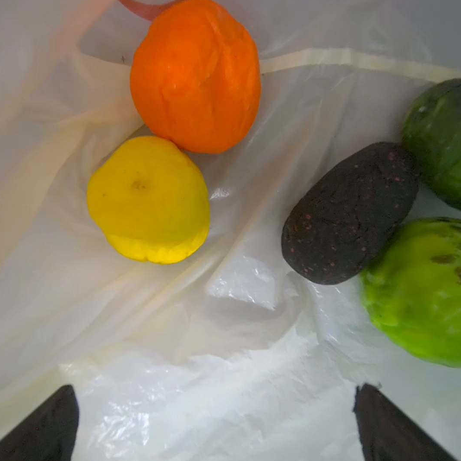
the location of the orange seen at (194, 75) relative to the bumpy light-green ball seen at (440, 292), in camera left/right, up/down, forward/back: 0.123 metres left, 0.099 metres up and 0.006 metres back
Sliding the dark speckled avocado over to the bumpy light-green ball would move it in the image in this vertical direction: down.
the way the dark speckled avocado has to move sideways to be horizontally centred in the shot: left.
compared to the lemon, the bumpy light-green ball is more to the right in this shot.
